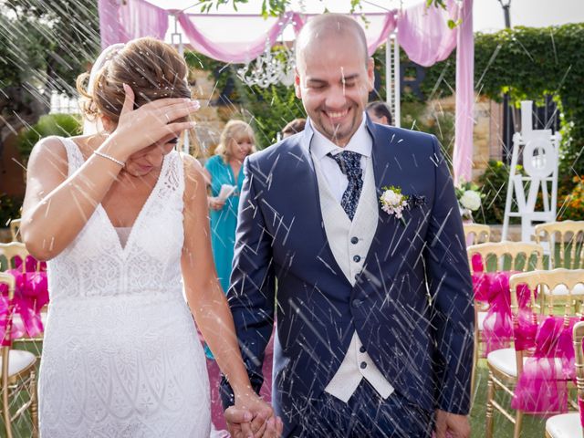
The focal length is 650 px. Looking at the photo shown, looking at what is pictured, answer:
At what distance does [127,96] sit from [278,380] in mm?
938

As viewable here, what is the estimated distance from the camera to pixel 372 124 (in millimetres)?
1976

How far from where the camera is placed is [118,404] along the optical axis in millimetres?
1926

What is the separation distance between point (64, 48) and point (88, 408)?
15360 mm

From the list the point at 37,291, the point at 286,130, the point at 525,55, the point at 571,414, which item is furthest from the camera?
the point at 525,55

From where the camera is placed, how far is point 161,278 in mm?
1984

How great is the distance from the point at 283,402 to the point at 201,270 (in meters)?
0.47

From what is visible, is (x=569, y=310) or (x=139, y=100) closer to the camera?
(x=139, y=100)

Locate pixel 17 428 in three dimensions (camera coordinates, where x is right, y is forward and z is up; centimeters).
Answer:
(-192, 458, -146)

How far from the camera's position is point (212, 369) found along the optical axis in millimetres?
5520

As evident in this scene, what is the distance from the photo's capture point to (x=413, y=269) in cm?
189

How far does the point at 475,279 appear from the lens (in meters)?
4.47

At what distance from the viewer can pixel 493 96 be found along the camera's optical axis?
1443 cm

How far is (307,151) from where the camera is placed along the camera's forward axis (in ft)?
6.33

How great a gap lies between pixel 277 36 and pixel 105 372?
874 centimetres

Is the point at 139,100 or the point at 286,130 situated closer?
the point at 139,100

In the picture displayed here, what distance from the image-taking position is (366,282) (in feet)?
5.99

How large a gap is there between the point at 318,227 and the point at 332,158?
218 millimetres

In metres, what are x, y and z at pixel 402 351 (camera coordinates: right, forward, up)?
(0.32, 1.86, -0.38)

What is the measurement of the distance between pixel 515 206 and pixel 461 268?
12.6 m

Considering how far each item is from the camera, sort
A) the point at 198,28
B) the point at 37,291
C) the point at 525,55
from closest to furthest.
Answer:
1. the point at 37,291
2. the point at 198,28
3. the point at 525,55

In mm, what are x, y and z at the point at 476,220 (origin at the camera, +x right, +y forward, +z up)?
(3906, 13836, -29)

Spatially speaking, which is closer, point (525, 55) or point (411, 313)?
point (411, 313)
